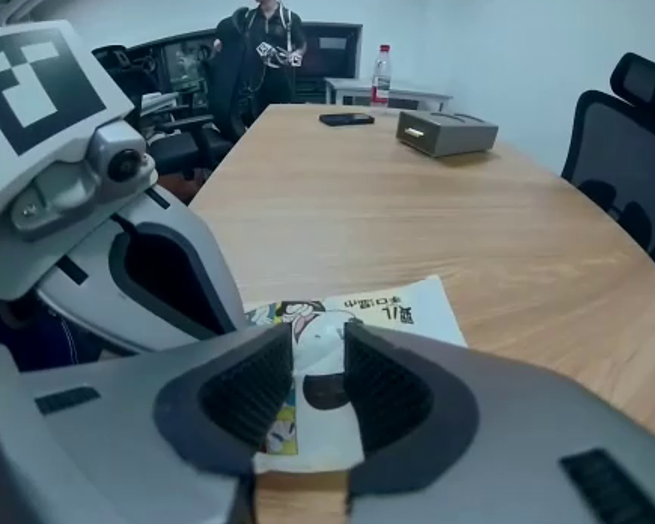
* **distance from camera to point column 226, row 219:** 24.5 cm
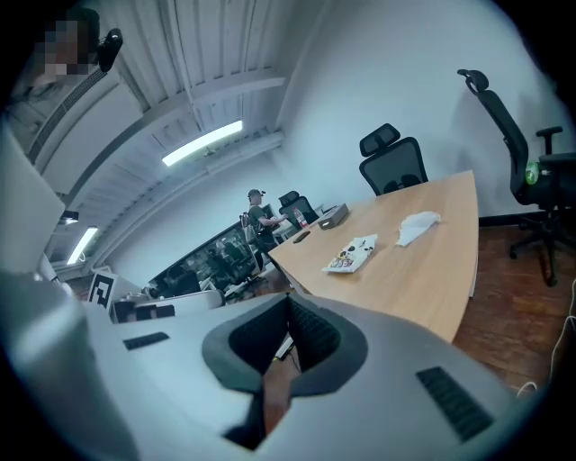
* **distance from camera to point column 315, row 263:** 52.2 cm
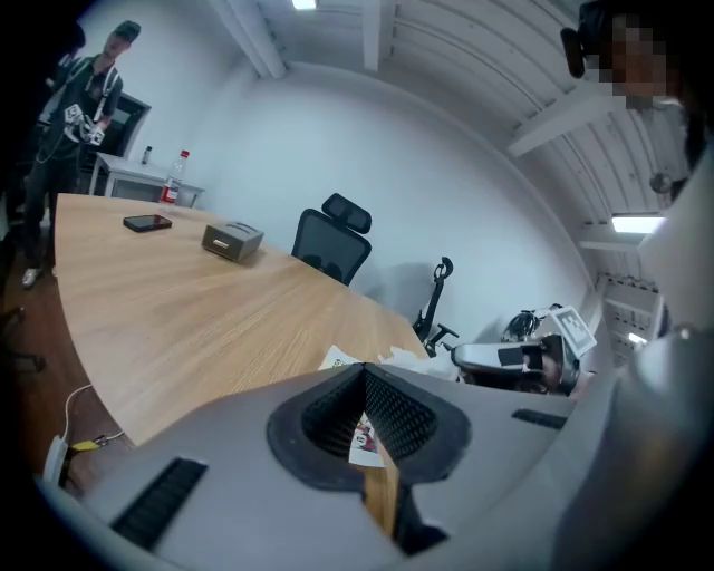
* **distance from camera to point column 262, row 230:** 148.3 cm
